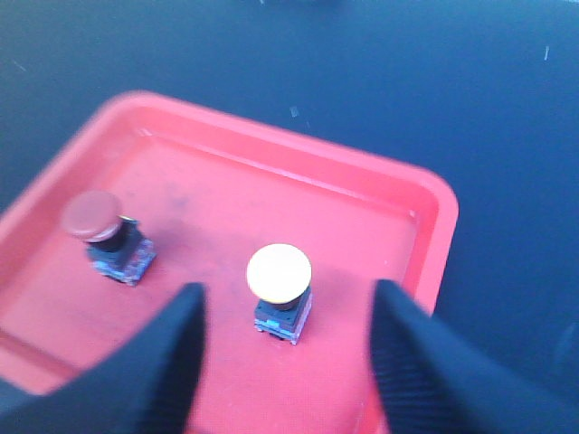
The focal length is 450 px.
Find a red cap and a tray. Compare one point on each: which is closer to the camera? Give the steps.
Red cap: at (91, 219), depth: about 30.3 cm
Tray: at (218, 185), depth: about 41.5 cm
Depths: 30.3 < 41.5
Closer: red cap
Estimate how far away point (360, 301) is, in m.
0.343
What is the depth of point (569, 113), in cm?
45.4
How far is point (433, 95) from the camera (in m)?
0.481
